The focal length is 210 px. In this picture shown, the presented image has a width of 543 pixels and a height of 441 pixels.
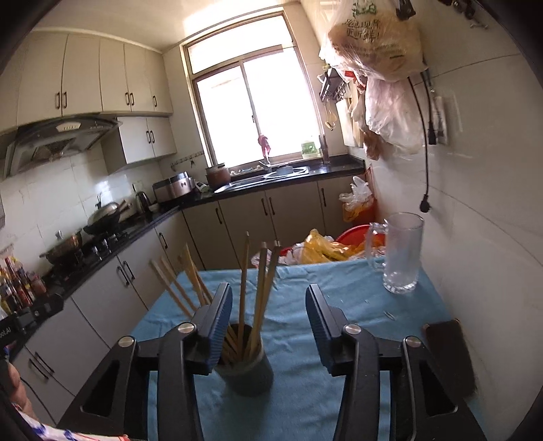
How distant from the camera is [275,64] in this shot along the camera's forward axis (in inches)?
59.89

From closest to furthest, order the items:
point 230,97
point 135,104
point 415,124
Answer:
point 415,124 → point 135,104 → point 230,97

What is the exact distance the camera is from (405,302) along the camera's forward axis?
13.19 inches

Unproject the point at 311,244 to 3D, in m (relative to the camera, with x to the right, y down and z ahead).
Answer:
(0.177, 0.040, 0.832)

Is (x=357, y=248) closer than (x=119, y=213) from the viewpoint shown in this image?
Yes

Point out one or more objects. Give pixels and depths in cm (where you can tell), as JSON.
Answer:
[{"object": "window", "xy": [250, 94]}, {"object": "dark counter", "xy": [272, 183], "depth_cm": 140.2}, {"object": "glass mug", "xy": [401, 252]}, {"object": "dark round holder", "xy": [246, 371], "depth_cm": 21.7}, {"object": "red basin", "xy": [353, 234], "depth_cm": 88.7}, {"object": "chopsticks", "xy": [244, 284]}]

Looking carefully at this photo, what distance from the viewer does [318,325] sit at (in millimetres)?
88

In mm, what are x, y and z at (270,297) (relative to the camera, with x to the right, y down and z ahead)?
(5, 145, 463)

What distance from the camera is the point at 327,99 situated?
1.417m

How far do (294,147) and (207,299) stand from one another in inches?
73.22

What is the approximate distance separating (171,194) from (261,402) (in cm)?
165.2

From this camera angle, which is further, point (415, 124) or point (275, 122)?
point (275, 122)

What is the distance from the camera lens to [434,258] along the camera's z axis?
48.6cm

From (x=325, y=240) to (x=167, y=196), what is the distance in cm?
134.7

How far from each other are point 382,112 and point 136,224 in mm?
1659

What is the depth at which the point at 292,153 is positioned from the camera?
6.178 ft

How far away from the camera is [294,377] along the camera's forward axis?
0.882ft

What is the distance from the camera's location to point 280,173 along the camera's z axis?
5.102ft
